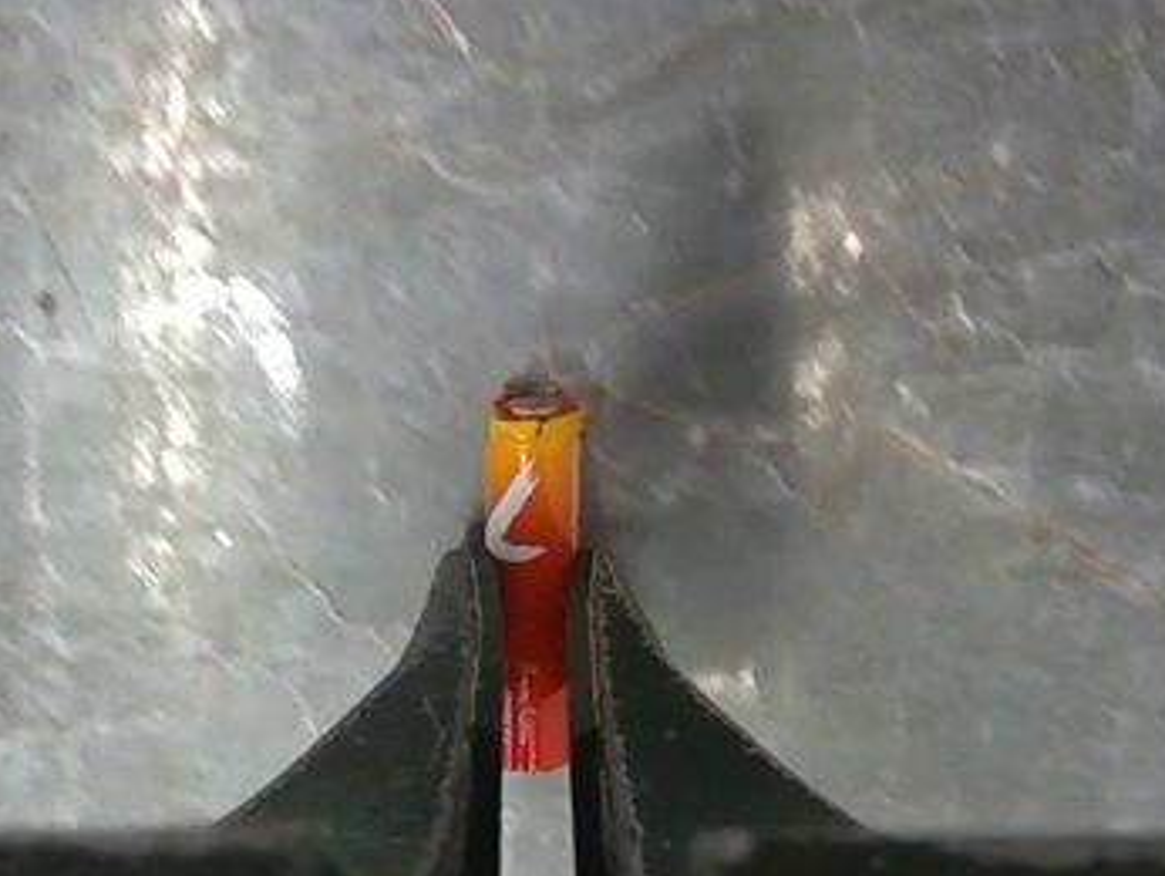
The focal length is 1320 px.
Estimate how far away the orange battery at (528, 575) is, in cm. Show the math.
Actual size ~ 4.4 cm
Edge pixels: (518, 770), (538, 386)
Size in pixels = sqrt((538 - 518)**2 + (770 - 386)**2) = 385 px
Distance from the camera = focal length * actual size / size in pixels = 1320 * 4.4 / 385 = 15.1 cm
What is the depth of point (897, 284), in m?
0.141
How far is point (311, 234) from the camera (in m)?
0.142
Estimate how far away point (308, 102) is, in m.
0.138
